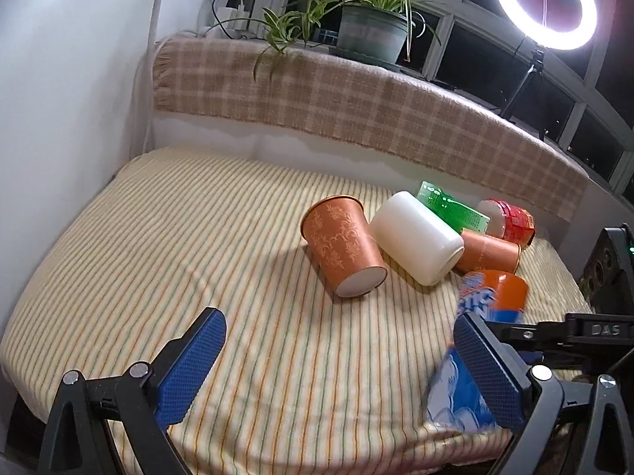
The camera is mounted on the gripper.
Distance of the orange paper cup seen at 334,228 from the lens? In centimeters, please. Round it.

About 26 cm.

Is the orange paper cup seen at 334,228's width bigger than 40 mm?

Yes.

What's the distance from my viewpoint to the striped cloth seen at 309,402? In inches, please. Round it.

About 7 in.

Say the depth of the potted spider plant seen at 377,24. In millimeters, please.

About 391 mm.

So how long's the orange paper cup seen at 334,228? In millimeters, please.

About 100 mm.

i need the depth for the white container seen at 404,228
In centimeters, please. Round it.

About 30 cm.

